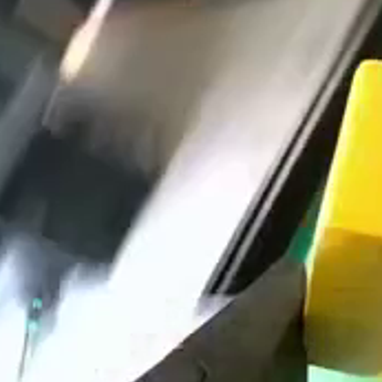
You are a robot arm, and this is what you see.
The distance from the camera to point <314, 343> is 90mm.
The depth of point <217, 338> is 79mm.
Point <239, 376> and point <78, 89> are 3011mm apart.
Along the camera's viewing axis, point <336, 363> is 91mm out.
